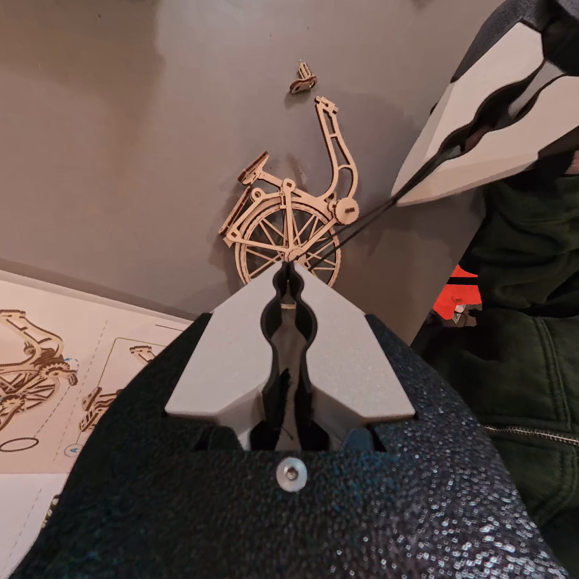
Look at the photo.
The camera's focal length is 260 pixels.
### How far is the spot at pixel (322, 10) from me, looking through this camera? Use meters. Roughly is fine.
0.19m

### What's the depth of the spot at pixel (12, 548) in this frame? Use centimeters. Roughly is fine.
10cm

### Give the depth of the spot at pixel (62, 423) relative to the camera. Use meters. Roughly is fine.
0.12m

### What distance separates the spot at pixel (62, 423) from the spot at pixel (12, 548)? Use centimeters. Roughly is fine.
4cm

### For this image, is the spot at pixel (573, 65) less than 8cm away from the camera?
No

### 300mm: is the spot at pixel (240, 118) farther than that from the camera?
No

